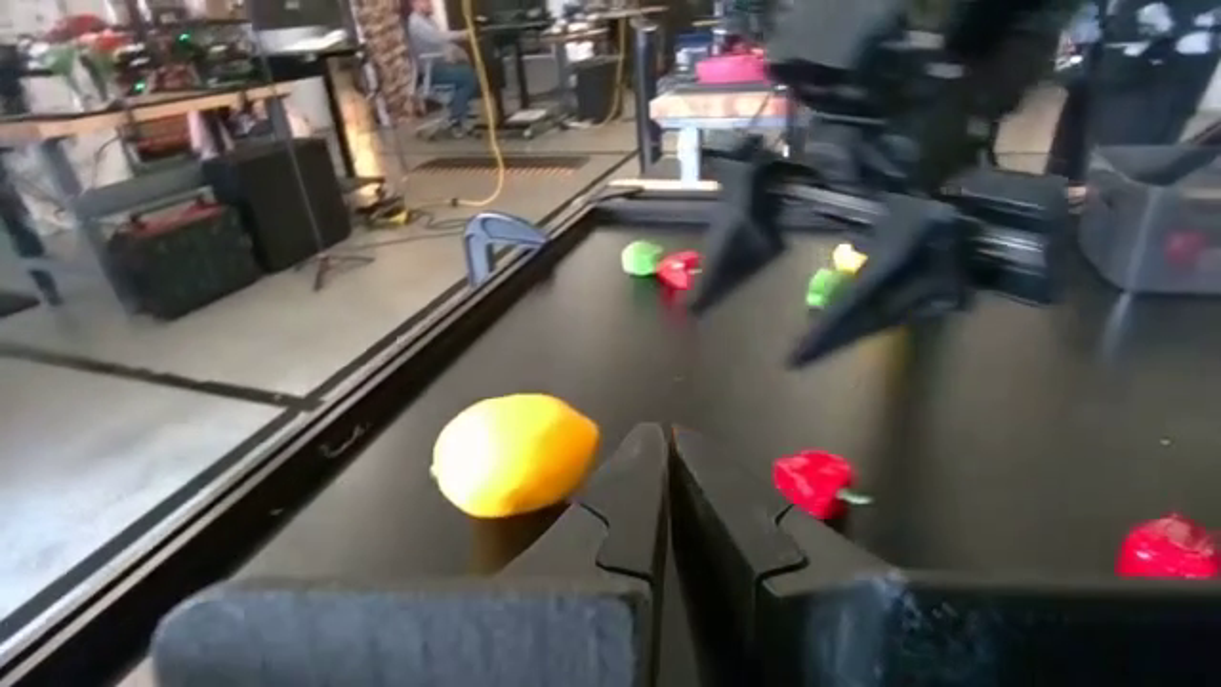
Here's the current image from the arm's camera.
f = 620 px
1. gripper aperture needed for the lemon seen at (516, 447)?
0.056 m
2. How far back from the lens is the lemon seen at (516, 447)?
0.286 m
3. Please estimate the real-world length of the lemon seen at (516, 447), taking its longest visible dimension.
0.082 m
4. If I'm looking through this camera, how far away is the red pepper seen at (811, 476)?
0.289 m
